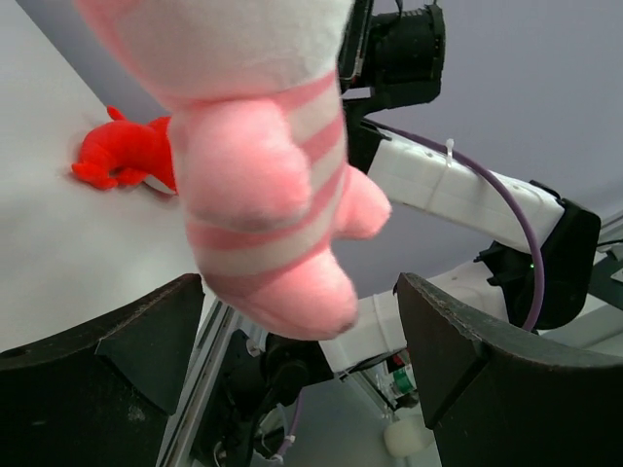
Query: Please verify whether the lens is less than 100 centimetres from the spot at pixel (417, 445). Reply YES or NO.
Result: YES
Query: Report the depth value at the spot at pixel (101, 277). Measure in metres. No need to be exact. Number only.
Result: 0.40
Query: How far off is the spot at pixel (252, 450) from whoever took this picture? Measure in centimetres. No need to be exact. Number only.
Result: 44
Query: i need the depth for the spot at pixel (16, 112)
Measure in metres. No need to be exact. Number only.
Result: 0.42
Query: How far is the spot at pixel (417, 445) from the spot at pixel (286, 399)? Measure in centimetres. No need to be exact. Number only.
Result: 49
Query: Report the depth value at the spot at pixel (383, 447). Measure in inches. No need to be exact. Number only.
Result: 32
